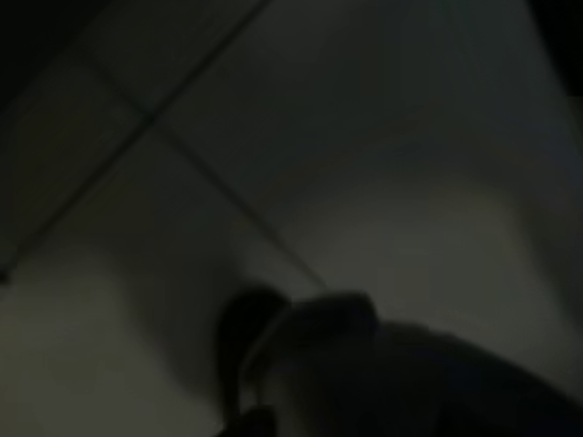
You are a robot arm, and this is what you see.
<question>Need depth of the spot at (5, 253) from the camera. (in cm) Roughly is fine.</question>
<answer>60 cm.</answer>
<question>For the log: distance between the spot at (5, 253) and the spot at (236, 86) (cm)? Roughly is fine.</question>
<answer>20 cm.</answer>
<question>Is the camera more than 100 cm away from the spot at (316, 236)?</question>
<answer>Nope.</answer>
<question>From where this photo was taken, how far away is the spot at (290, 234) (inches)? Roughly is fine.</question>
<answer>25 in.</answer>
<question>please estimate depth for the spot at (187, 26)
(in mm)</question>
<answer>629 mm.</answer>
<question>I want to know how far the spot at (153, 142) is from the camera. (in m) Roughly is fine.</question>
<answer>0.63 m.</answer>
